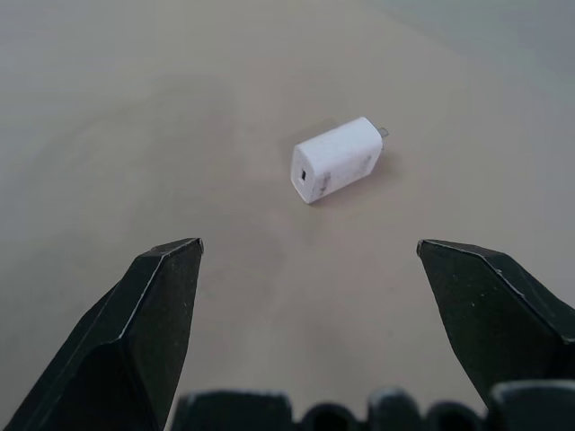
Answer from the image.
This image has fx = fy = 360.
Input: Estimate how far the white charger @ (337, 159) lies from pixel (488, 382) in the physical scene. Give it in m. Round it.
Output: 0.14 m.
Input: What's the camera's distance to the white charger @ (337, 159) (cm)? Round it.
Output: 19 cm.
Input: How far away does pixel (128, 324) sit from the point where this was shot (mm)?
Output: 60 mm.
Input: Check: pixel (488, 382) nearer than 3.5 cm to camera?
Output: No.
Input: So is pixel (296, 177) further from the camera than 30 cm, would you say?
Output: No.
